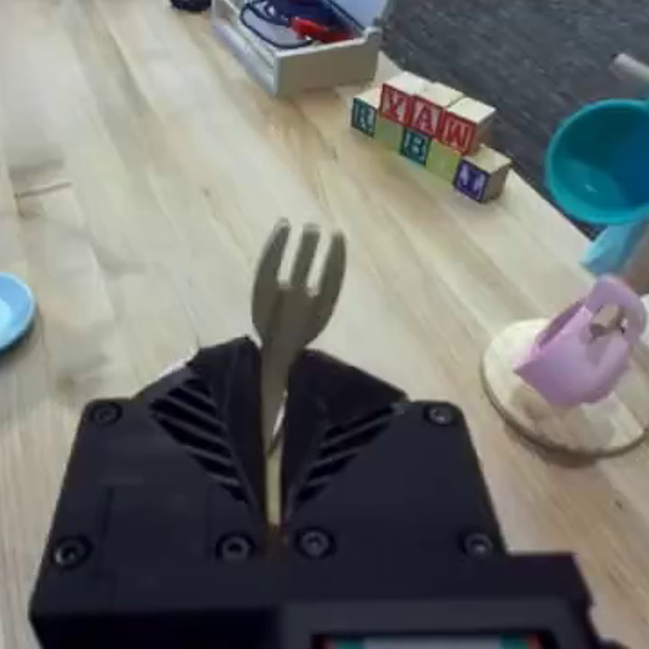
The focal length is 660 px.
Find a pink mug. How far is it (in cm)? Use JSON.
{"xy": [575, 365], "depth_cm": 32.4}
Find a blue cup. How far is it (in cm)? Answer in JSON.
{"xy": [615, 144], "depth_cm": 31.0}
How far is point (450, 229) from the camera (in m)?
0.513
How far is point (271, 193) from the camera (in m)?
0.540
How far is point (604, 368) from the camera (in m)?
0.322
